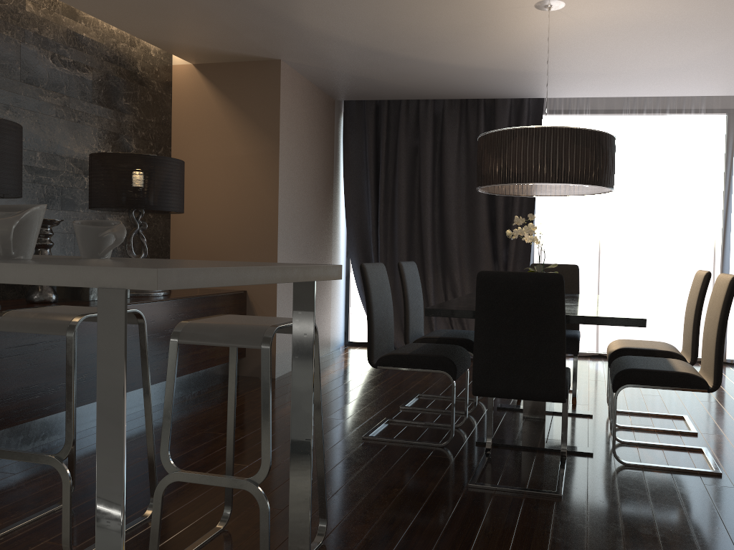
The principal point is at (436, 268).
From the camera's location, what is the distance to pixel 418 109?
633 centimetres

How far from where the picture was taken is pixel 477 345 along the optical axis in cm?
277

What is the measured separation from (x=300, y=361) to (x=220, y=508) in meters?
1.12

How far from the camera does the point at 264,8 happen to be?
386 cm

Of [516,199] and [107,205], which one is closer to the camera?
[107,205]

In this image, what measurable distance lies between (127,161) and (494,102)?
3.49 m

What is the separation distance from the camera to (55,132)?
404 centimetres

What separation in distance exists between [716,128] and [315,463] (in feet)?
16.7

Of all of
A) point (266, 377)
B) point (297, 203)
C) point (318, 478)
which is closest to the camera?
point (266, 377)

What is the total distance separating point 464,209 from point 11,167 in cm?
406

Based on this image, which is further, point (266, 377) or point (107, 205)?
point (107, 205)

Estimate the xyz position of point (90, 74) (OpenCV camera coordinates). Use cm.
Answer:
(-236, -133, 431)

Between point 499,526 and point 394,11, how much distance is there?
2979 millimetres

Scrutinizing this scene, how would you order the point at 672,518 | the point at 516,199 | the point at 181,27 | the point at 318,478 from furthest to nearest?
the point at 516,199 → the point at 181,27 → the point at 672,518 → the point at 318,478

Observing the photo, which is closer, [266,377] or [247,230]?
[266,377]

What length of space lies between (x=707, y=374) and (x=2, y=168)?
3580 mm

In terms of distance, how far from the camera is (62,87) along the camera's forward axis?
408 cm

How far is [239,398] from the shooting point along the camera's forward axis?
14.1 feet

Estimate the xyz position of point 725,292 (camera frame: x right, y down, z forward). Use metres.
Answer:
(1.39, 0.11, 3.04)

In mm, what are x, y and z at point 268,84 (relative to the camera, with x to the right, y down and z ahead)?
(-1313, -1446, 4937)

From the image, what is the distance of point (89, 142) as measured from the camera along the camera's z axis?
4.32 meters

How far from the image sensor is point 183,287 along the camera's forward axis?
122 centimetres

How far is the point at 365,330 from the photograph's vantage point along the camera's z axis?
6.79 meters
